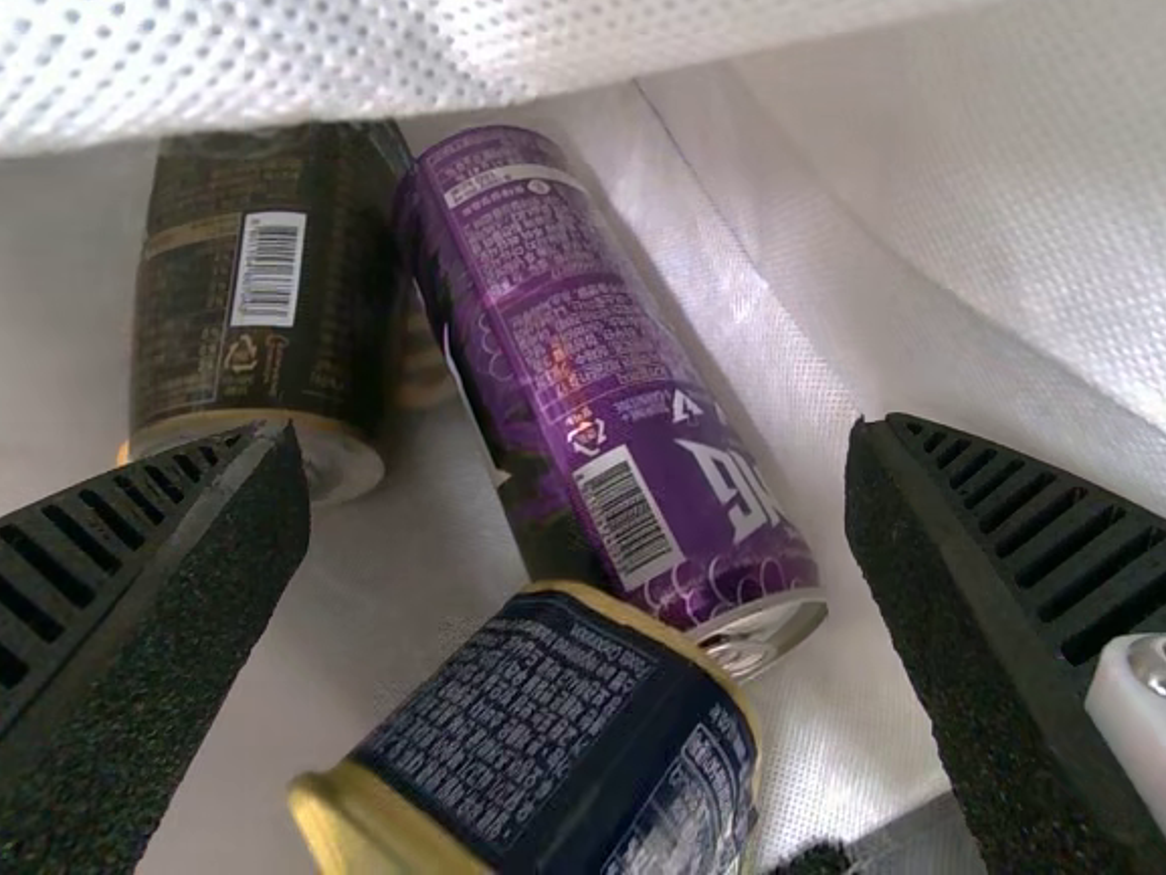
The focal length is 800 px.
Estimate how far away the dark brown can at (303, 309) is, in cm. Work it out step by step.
Real size ≈ 6.7 cm
Edge pixels: (136, 300), (398, 315)
Size in the image = sqrt((398 - 136)^2 + (315 - 300)^2) = 262 px
Distance from the camera = focal length * real size / size in the image = 800 * 6.7 / 262 = 20.5 cm
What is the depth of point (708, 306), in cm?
21.6
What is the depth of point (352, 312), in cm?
21.0
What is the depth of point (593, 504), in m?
0.16
